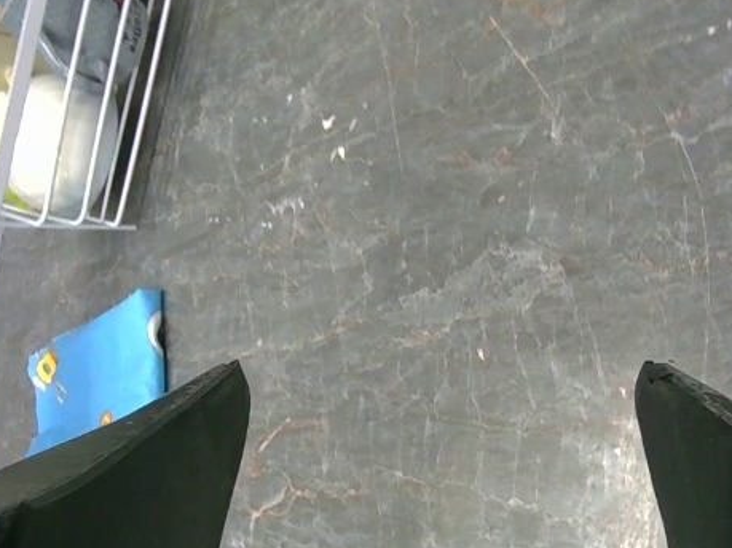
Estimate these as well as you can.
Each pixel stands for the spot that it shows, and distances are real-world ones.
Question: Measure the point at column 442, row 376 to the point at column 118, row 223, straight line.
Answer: Approximately 12.5 in.

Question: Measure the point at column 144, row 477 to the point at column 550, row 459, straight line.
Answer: Approximately 8.7 in.

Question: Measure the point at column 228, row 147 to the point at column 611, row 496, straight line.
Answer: Approximately 13.8 in.

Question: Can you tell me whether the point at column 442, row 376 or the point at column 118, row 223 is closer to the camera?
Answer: Looks like the point at column 442, row 376.

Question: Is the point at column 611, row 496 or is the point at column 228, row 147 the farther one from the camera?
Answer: The point at column 228, row 147 is the more distant one.

